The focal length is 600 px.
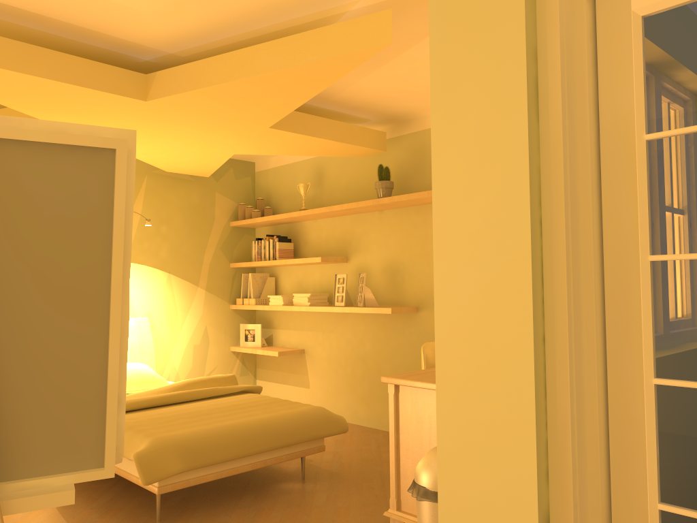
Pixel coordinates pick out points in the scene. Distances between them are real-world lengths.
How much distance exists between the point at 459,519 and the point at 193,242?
167 inches

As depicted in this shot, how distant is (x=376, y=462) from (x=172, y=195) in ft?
9.90

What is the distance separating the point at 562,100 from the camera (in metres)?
1.68

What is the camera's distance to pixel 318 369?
210 inches

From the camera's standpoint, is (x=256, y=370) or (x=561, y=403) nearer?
(x=561, y=403)

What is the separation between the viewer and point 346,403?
16.6ft

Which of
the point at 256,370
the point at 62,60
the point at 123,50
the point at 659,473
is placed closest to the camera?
the point at 659,473

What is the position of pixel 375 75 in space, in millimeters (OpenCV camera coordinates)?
(162, -1120, 3646)

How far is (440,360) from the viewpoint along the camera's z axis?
189 cm

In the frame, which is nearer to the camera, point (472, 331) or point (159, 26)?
point (472, 331)

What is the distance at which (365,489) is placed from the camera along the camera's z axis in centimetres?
336

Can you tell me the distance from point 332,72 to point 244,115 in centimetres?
88

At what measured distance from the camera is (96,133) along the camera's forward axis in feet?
3.79

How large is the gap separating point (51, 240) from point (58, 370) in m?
0.26

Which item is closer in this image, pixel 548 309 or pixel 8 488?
pixel 8 488

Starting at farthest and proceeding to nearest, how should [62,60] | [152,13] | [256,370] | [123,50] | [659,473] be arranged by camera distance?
1. [256,370]
2. [123,50]
3. [62,60]
4. [152,13]
5. [659,473]

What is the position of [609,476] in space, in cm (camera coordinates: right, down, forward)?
(74, 61, 170)

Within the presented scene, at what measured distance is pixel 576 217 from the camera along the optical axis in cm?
170

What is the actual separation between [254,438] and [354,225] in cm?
232

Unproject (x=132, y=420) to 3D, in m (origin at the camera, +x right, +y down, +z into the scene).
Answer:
(-1.17, 0.86, 3.25)

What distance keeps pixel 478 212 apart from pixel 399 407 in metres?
1.23

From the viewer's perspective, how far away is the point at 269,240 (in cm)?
554

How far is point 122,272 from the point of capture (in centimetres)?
120
